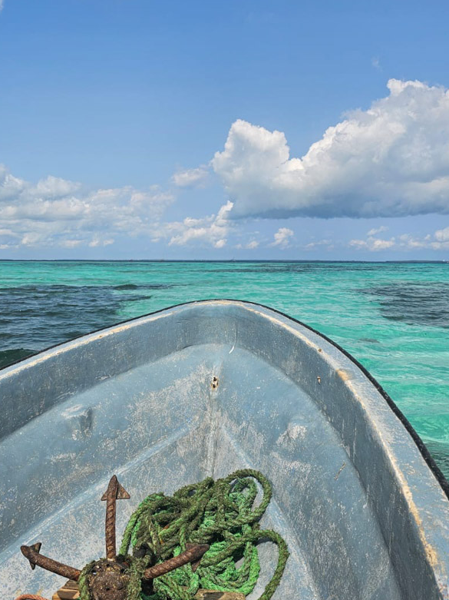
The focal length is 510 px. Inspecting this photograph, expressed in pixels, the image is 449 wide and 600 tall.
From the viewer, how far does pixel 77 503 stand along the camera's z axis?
3.16 meters

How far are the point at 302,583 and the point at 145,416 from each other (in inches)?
63.1

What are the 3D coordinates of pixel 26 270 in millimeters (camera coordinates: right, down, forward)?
(-22316, -3321, 55586)

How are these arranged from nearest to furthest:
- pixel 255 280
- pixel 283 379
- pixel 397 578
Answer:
pixel 397 578, pixel 283 379, pixel 255 280

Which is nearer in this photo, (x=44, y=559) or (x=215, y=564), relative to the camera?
(x=44, y=559)

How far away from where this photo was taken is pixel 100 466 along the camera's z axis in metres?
3.39

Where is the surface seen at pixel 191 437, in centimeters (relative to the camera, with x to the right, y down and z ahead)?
(-26, 103, 391)

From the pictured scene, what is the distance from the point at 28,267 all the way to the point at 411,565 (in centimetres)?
6842

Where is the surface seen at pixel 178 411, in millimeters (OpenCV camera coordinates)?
(-361, 849, 3957)

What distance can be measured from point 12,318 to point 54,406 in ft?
42.4

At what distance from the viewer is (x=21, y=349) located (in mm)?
10490

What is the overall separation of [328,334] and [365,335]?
964 millimetres

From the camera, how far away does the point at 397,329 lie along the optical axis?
14.2m

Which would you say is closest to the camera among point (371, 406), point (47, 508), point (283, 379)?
point (371, 406)

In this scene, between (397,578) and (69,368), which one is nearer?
(397,578)

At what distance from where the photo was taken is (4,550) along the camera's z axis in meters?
2.78

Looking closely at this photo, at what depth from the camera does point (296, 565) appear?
266 cm

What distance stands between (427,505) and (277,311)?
248 centimetres

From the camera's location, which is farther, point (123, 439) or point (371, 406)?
point (123, 439)

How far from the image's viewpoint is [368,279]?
40924 millimetres

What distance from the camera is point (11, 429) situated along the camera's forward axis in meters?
3.03

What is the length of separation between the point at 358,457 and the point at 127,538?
1.30 metres

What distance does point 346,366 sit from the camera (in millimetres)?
2942
